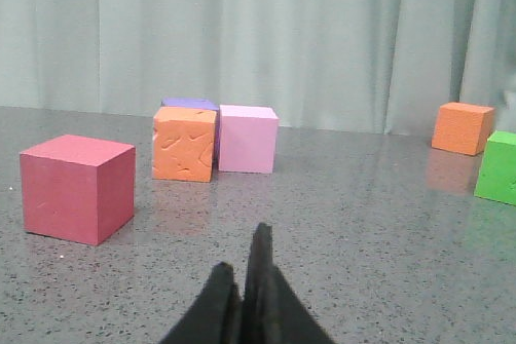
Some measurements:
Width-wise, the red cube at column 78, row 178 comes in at 79 millimetres.
